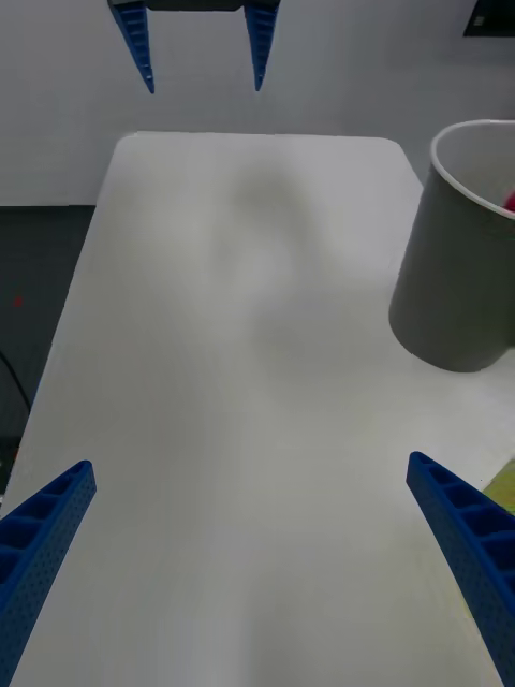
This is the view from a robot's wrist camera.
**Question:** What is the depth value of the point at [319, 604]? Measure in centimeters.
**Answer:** roughly 36.1 cm

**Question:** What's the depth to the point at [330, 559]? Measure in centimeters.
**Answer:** roughly 38.5 cm

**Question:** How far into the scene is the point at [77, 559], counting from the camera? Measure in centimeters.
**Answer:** roughly 36.7 cm

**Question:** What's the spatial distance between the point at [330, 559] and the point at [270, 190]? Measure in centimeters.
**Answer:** roughly 62.4 cm

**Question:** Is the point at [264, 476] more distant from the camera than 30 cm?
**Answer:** yes

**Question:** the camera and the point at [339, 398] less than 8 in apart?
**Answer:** no

